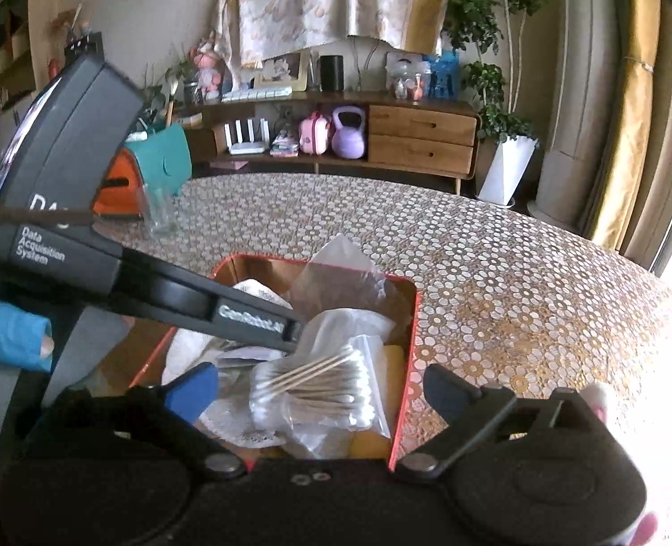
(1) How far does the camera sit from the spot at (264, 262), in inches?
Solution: Approx. 12.2 in
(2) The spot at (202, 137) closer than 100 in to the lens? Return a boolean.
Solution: True
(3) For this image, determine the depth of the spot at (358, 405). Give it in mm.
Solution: Approx. 171 mm
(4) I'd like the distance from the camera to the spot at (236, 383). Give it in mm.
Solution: Approx. 227 mm
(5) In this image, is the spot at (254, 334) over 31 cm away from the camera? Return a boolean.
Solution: False
